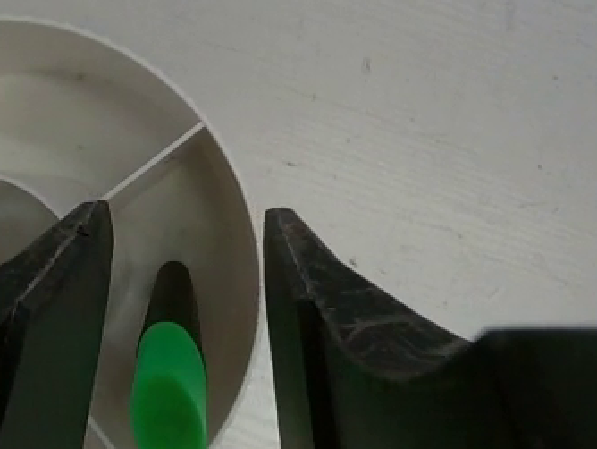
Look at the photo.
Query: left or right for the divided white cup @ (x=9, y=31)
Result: left
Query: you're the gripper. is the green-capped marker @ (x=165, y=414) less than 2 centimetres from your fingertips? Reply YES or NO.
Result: NO
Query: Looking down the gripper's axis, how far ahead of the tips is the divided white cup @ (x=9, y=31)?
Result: 72 millimetres
